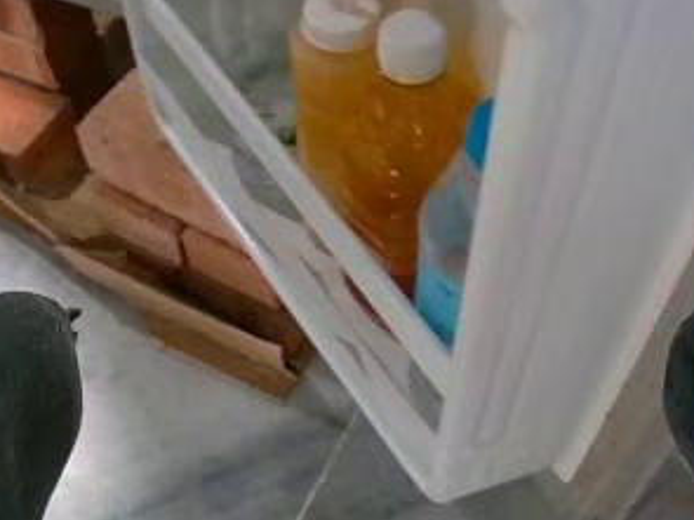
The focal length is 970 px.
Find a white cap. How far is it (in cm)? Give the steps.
Position in the image: (412, 36)
Endpoints: (411, 10), (411, 83)
Size in pixels = 83 - 10 = 73 px
True size ~ 3.0 cm
Distance from the camera = focal length * true size / size in pixels = 970 * 3.0 / 73 = 39.9 cm
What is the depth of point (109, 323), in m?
0.912
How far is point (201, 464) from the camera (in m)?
0.832
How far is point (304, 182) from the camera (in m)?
0.472
